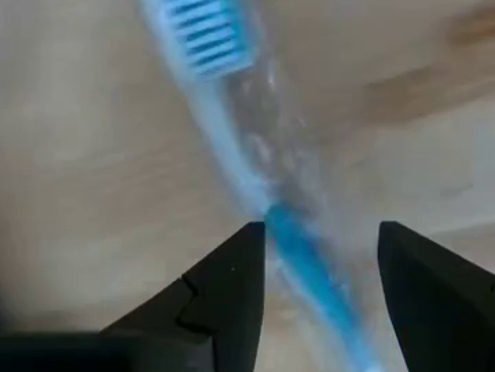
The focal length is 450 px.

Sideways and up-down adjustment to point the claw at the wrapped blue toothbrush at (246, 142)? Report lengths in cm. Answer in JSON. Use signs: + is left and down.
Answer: {"left_cm": 1.9, "down_cm": -1.9}
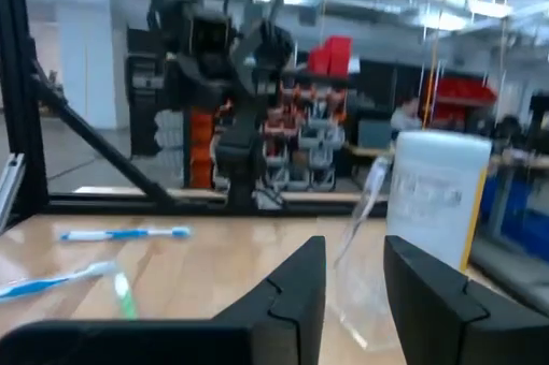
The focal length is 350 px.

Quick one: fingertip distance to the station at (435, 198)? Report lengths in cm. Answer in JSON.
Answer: {"value_cm": 29.5}
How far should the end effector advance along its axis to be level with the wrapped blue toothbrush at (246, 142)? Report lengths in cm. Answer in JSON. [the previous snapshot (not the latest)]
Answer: {"value_cm": 1.6}
